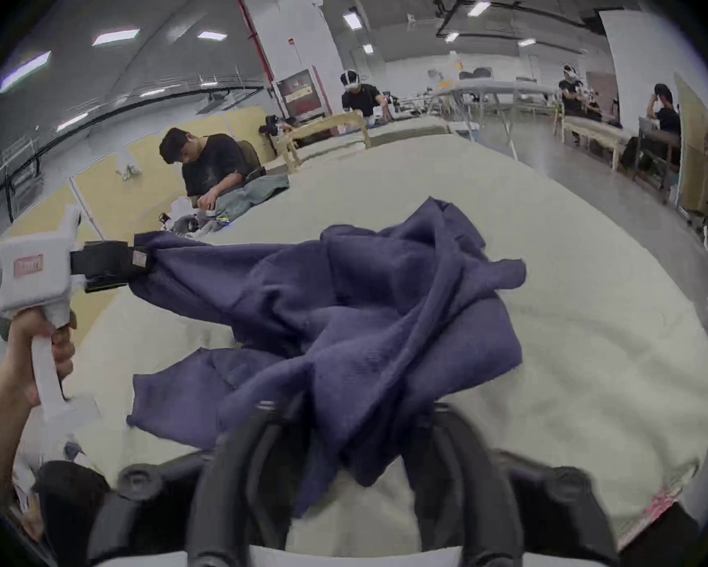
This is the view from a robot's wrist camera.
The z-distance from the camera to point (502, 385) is 13.1 centimetres.
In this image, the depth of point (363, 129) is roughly 123.3 centimetres.
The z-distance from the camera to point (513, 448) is 9.8 centimetres.
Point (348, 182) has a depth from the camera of 58.7 centimetres.
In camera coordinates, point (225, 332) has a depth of 26.9 centimetres.
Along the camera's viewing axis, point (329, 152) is 156.4 centimetres out.
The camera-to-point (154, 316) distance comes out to 40.0 centimetres.
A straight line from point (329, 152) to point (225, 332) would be 165.8 centimetres long.
